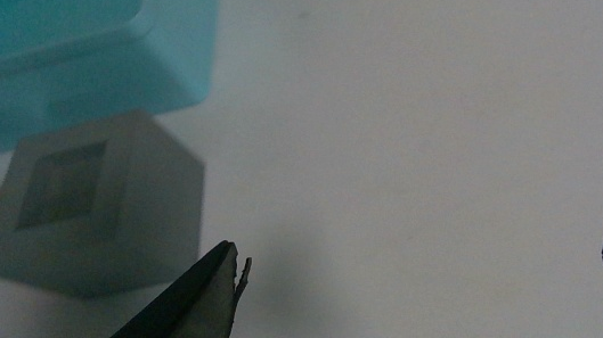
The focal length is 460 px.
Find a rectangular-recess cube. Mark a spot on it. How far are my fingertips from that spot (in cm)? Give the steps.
Where the fingertips would meet: pixel (400, 245), depth ≈ 10.0 cm
Rectangular-recess cube: pixel (103, 195), depth ≈ 25.4 cm
Ahead = object depth - fingertip depth = 25.4 - 10.0 = 15.4 cm
Right of the fingertips ≈ -15.5 cm
Down from the fingertips ≈ 0.7 cm
Distance = √(ahead² + right² + down²) = √(15.4² + (-15.5)² + 0.7²) = 21.9 cm
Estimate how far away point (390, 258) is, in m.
0.29
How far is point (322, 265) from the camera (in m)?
0.29
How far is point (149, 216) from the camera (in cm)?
26.7
